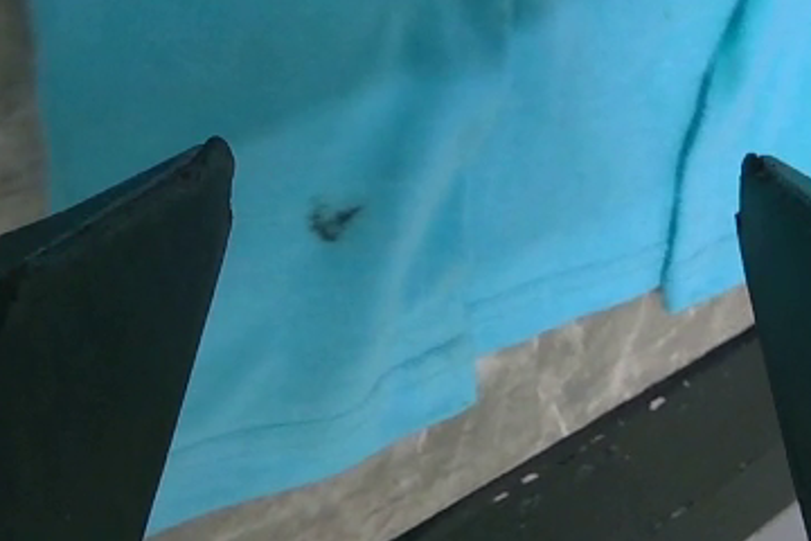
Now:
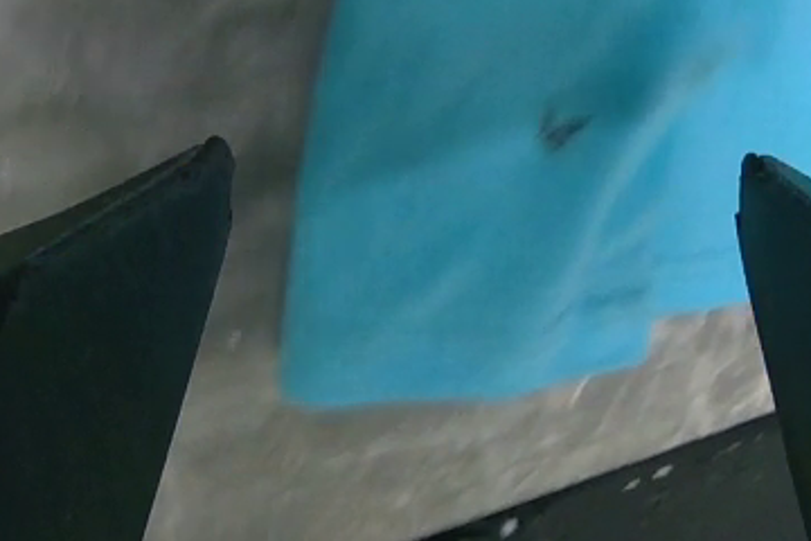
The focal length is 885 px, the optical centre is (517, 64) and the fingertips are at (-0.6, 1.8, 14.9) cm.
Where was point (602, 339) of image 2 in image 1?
[427, 393]
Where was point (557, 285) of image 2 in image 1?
[367, 357]
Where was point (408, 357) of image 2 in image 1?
[226, 459]
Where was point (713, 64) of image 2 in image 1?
[483, 121]
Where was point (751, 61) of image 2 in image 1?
[526, 107]
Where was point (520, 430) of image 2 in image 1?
[372, 482]
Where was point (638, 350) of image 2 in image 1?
[467, 393]
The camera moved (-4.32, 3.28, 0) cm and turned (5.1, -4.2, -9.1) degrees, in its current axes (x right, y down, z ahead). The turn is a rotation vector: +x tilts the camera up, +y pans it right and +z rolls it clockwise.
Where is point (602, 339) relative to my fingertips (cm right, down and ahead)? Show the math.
Same point in image 1: (427, 393)
Lens distortion: small
Without the rotation = (427, 393) rotated by (-5.1, 4.2, 9.1) degrees = (431, 469)
Parallax in x = 431 − 602 = -171 px
Pixels from centre = 431 − 517 = -86 px
Depth = (focal length × move right − pixels from centre × move ahead) / parallax = (885 × (-4.32) − (-86) × 0) / (-171) = (-3823.2 − 0) / (-171) = -3823.2 / (-171) = 22.4 cm
Right of the camera = (x − centre x) × depth / focal length = (602 − 517) × 22.4 / 885 = 2.2 cm
Down from the camera = (y − centre y) × depth / focal length = (339 − 64) × 22.4 / 885 = 7.0 cm
From the fingertips = (right, down, depth) − fingertips = (2.2, 7.0, 22.4) − (-0.6, 1.8, 14.9) = (2.8, 5.2, 7.5) cm
Between the fingers? no
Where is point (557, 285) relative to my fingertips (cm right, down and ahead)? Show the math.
Same point in image 1: (367, 357)
Lens distortion: small
Without the rotation = (367, 357) rotated by (-5.1, 4.2, 9.1) degrees = (377, 420)
Parallax in x = 377 − 557 = -180 px
Pixels from centre = 377 − 517 = -140 px
Depth = (focal length × move right − pixels from centre × move ahead) / parallax = (885 × (-4.32) − (-140) × 0) / (-180) = (-3823.2 − 0) / (-180) = -3823.2 / (-180) = 21.2 cm
Right of the camera = (x − centre x) × depth / focal length = (557 − 517) × 21.2 / 885 = 1.0 cm
Down from the camera = (y − centre y) × depth / focal length = (285 − 64) × 21.2 / 885 = 5.3 cm
From the fingertips = (right, down, depth) − fingertips = (1.0, 5.3, 21.2) − (-0.6, 1.8, 14.9) = (1.6, 3.5, 6.3) cm
Between the fingers? no
